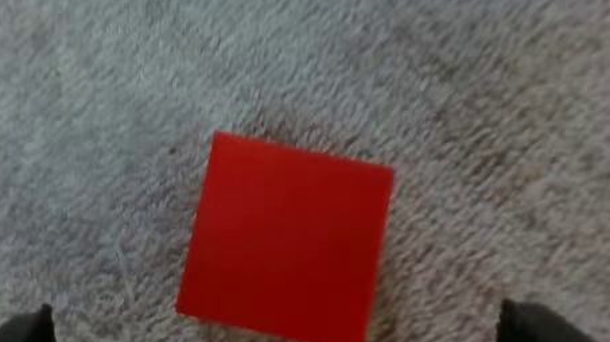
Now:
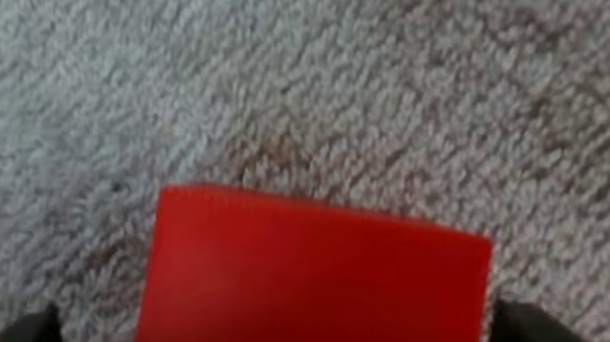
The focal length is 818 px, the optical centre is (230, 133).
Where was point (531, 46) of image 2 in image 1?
[436, 77]
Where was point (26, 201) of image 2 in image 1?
[113, 157]
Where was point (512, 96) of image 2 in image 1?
[424, 107]
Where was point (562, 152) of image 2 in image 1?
[453, 143]
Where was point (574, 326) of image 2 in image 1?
[457, 249]
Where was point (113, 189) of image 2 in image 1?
[170, 152]
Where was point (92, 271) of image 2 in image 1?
[153, 203]
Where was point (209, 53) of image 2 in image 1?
[236, 69]
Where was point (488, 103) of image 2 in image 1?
[409, 110]
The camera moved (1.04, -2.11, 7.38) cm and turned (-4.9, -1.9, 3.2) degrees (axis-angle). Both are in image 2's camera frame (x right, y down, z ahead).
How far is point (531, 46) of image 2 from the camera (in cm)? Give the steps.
Match in image 1: (436, 77)
Lens distortion: small
Corrected for the turn = (436, 77) rotated by (4.9, 1.9, -3.2) degrees = (462, -7)
Disparity in x = 462 - 531 = -69 px
Pixels from centre = 462 - 230 = 232 px
Depth = (focal length * move right - pixels from centre * move ahead) / disparity = (818 * 1.04 - 232 * 7.38) / (-69) = (850.72 - 1712.16) / (-69) = -861.44 / (-69) = 12.5 cm
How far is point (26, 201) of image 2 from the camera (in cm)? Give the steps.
Match in image 1: (113, 157)
Lens distortion: small
Corrected for the turn = (113, 157) rotated by (4.9, 1.9, -3.2) degrees = (140, 93)
Disparity in x = 140 - 26 = 114 px
Pixels from centre = 140 - 230 = -90 px
Depth = (focal length * move right - pixels from centre * move ahead) / disparity = (818 * 1.04 - (-90) * 7.38) / 114 = (850.72 - (-664.2)) / 114 = 1514.92 / 114 = 13.3 cm
